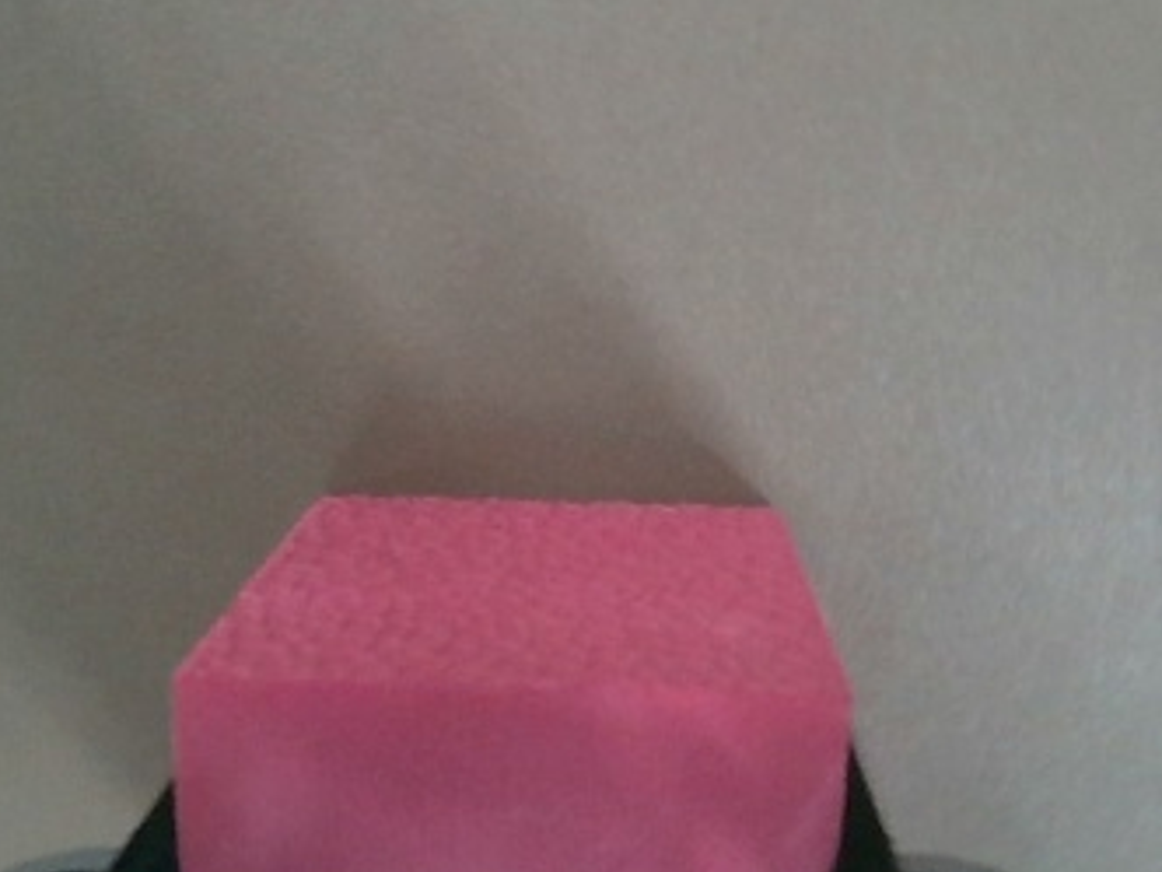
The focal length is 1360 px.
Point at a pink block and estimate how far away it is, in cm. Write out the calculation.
Position in the image: (512, 754)
Edge pixels: (180, 819), (838, 819)
Size in the image = 838 − 180 = 658 px
Real size ≈ 5.8 cm
Distance from the camera = focal length × real size ÷ size in the image = 1360 × 5.8 ÷ 658 = 12.0 cm
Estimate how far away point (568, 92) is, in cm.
16.8
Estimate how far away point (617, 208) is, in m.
0.170
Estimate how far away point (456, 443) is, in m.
0.173
